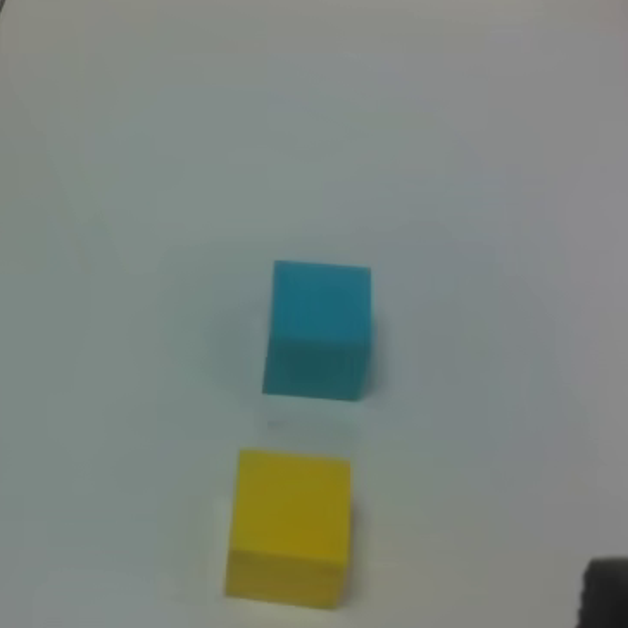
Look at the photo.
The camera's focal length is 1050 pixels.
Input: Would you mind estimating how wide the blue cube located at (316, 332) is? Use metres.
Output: 0.039 metres
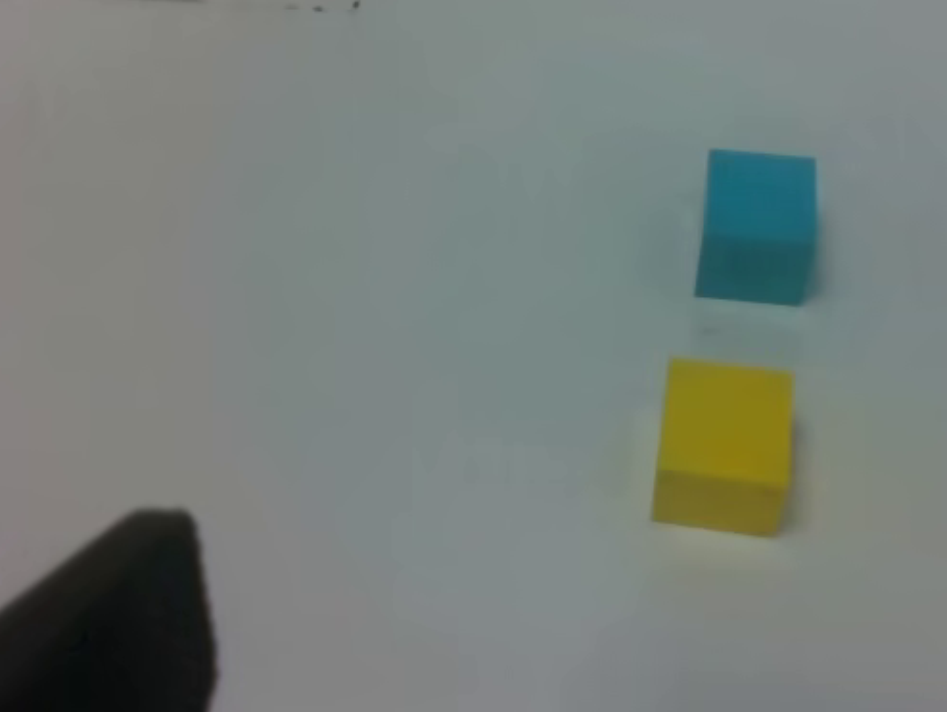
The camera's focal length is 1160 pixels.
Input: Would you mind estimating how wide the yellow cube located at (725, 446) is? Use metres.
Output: 0.040 metres
